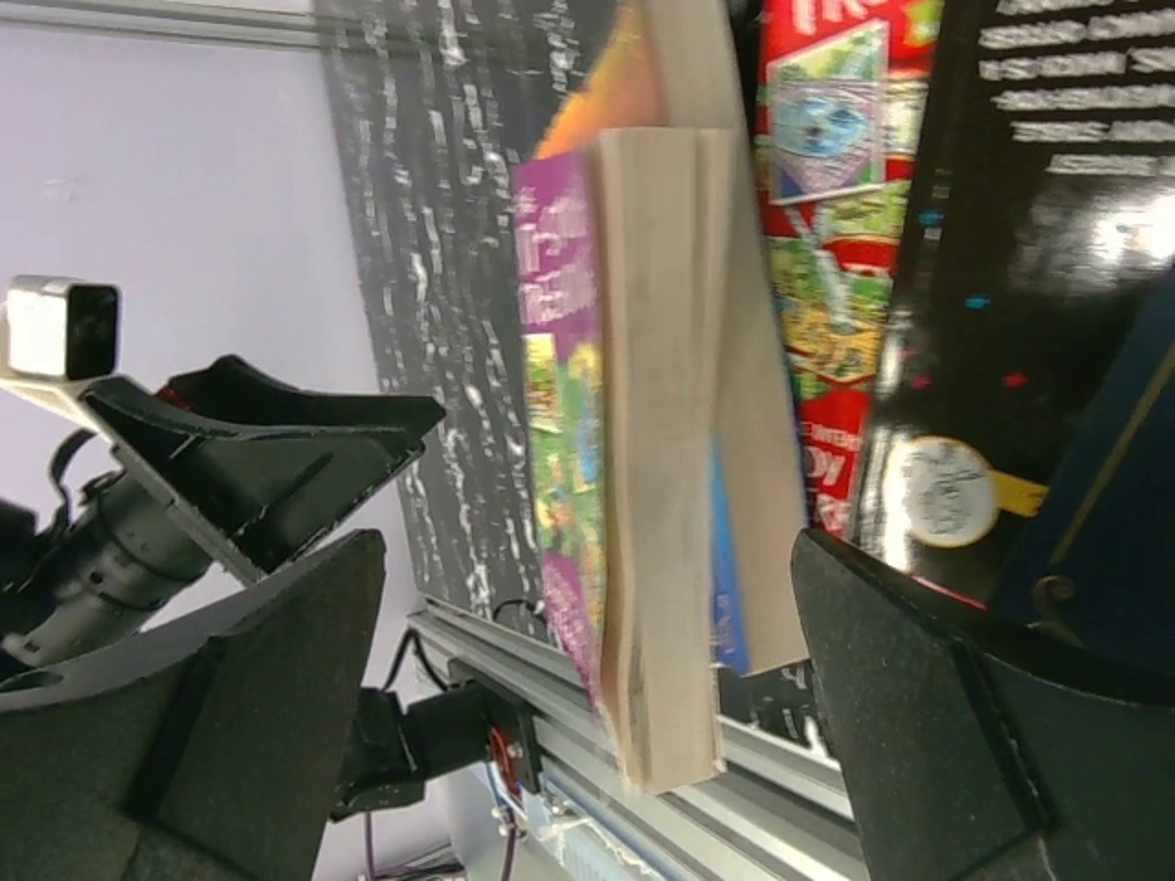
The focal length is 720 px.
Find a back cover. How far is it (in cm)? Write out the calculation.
Pixel: (1038, 237)
Opposite edges: (898, 271), (1132, 314)
Size in the image = sqrt((1132 - 898)**2 + (314 - 271)**2) = 238 px
Actual size ~ 4.3 cm
Distance = focal length * actual size / size in the image = 720 * 4.3 / 238 = 13.0 cm
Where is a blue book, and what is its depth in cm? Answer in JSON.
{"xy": [1087, 579], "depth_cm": 12.1}
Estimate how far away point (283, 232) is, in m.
0.850
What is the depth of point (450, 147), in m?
0.481
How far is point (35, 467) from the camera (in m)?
0.726
